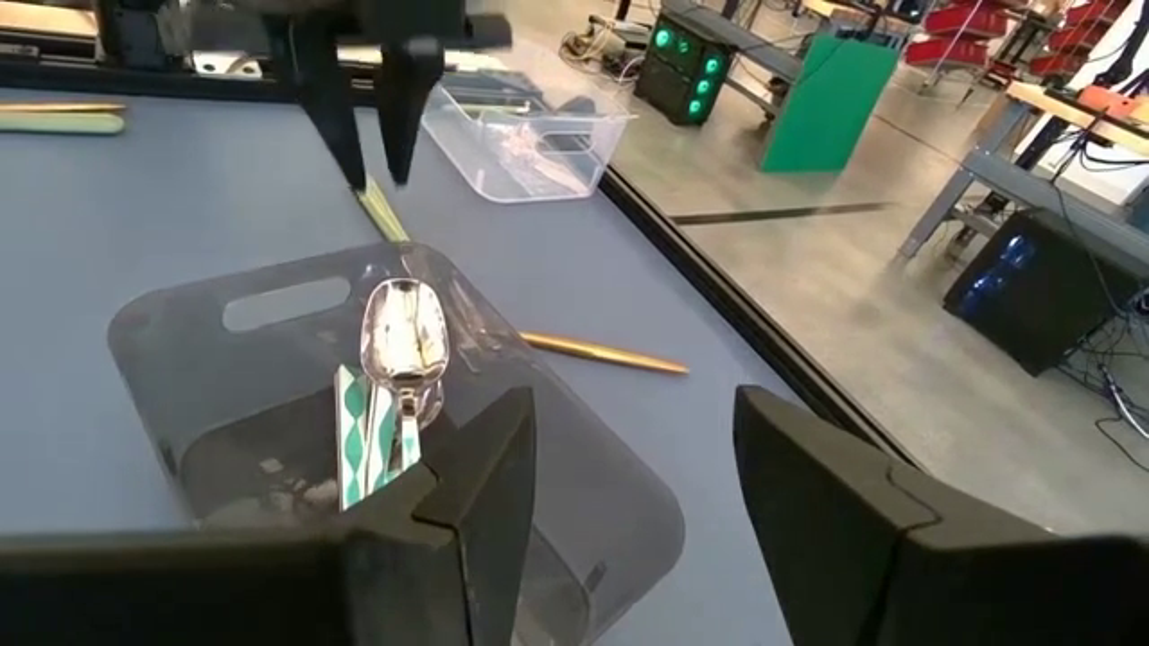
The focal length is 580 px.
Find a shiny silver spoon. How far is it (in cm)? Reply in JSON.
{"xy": [404, 343], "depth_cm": 26.9}
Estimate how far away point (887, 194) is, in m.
3.639
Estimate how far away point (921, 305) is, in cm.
263.1
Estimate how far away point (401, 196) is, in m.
0.468
